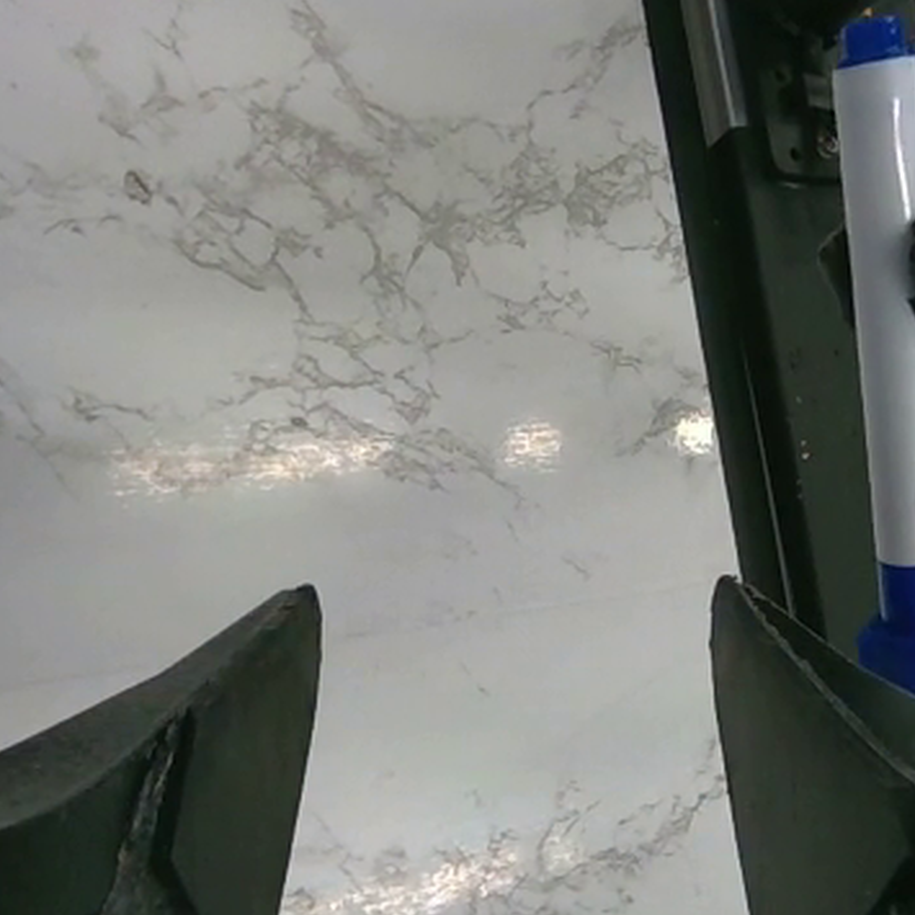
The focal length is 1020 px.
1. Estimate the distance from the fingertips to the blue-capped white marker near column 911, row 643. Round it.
6cm
